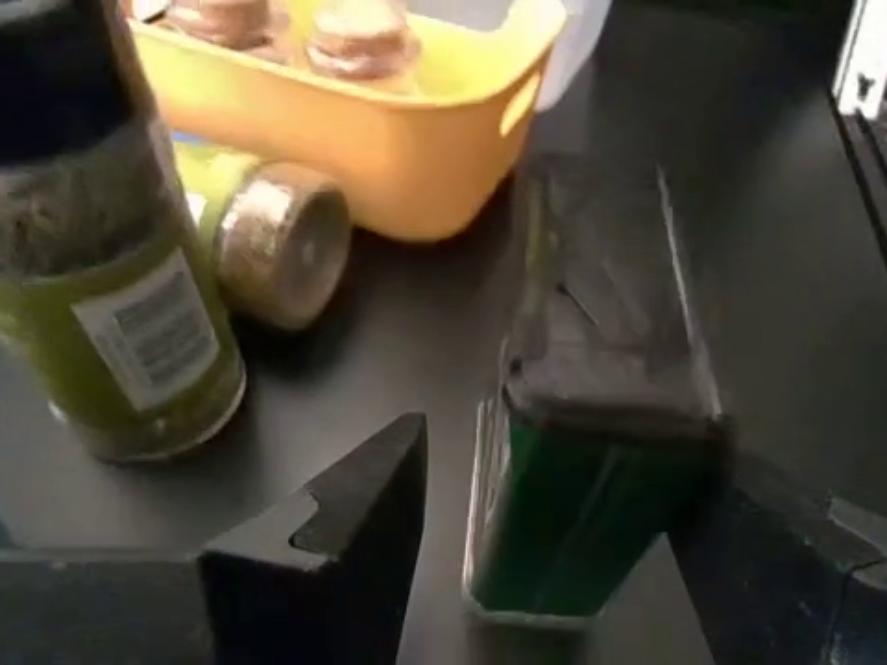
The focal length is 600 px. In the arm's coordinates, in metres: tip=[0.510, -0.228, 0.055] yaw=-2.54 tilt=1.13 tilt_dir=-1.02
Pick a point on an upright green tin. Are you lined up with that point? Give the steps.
Upright green tin: at (586, 460)
Going straight down, the gripper lands at: (526, 443)
Offset right in the image: about 0.003 m
Offset up in the image: about -0.019 m
Image right, in the arm's axes = (cos(yaw), sin(yaw)) = (cos(-2.54), sin(-2.54)) = (-0.824, -0.566)
Image up, in the arm's axes = (-sin(yaw), cos(yaw)) = (0.566, -0.824)
Move = offset right * image right + offset up * image up = 0.003 * (-0.824, -0.566) + (-0.019) * (0.566, -0.824) = (-0.013, 0.014) m
New position = tip + move = (0.510, -0.228) + (-0.013, 0.014) = (0.497, -0.214) m
Length of the move = sqrt((-0.013)^2 + 0.014^2) = 0.019 m
Lined up (within 0.02 m)? 0.019 < 0.02, so yes
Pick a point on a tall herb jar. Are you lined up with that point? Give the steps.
Tall herb jar: at (69, 259)
Going straight down, the gripper lands at: (526, 443)
Offset right in the image: about -0.082 m
Offset up in the image: about 0.019 m
Image right, in the arm's axes = (cos(yaw), sin(yaw)) = (cos(-2.54), sin(-2.54)) = (-0.824, -0.566)
Image up, in the arm's axes = (-sin(yaw), cos(yaw)) = (0.566, -0.824)
Move = offset right * image right + offset up * image up = -0.082 * (-0.824, -0.566) + 0.019 * (0.566, -0.824) = (0.078, 0.031) m
New position = tip + move = (0.510, -0.228) + (0.078, 0.031) = (0.588, -0.197) m
Length of the move = sqrt(0.078^2 + 0.031^2) = 0.084 m
Lined up (within 0.02 m)? 0.084 >= 0.02, so no
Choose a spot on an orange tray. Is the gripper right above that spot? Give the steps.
Orange tray: at (411, 128)
Going straight down, the gripper lands at: (526, 443)
Offset right in the image: about -0.028 m
Offset up in the image: about 0.098 m
Image right, in the arm's axes = (cos(yaw), sin(yaw)) = (cos(-2.54), sin(-2.54)) = (-0.824, -0.566)
Image up, in the arm's axes = (-sin(yaw), cos(yaw)) = (0.566, -0.824)
Move = offset right * image right + offset up * image up = -0.028 * (-0.824, -0.566) + 0.098 * (0.566, -0.824) = (0.079, -0.065) m
New position = tip + move = (0.510, -0.228) + (0.079, -0.065) = (0.589, -0.293) m
Length of the move = sqrt(0.079^2 + (-0.065)^2) = 0.102 m
Lined up (within 0.02 m)? 0.102 >= 0.02, so no
